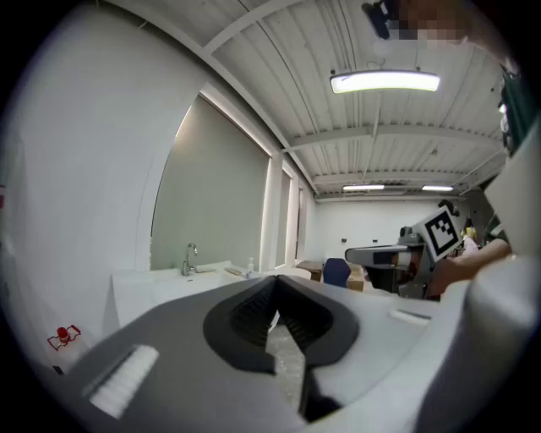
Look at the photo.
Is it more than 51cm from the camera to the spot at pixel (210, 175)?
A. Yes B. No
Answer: A
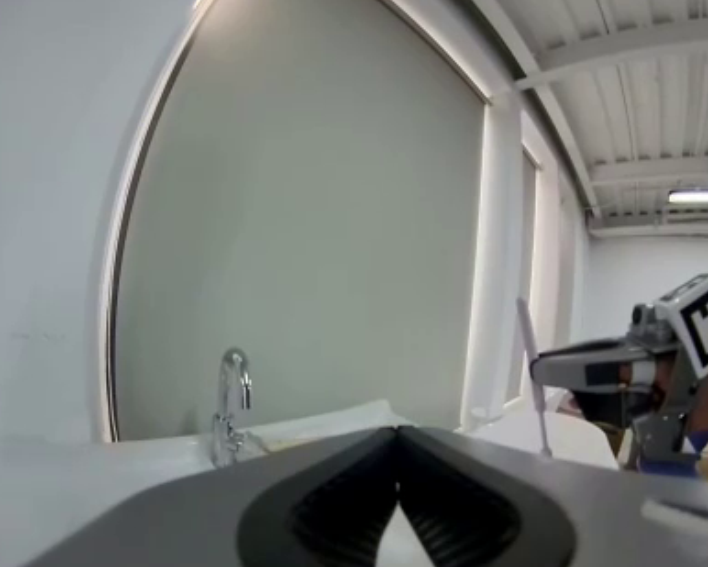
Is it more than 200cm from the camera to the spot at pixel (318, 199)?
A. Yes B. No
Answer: B
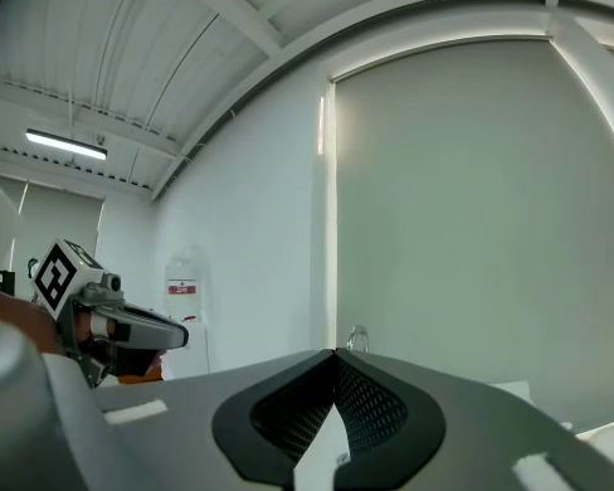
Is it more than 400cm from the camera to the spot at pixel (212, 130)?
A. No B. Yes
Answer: A
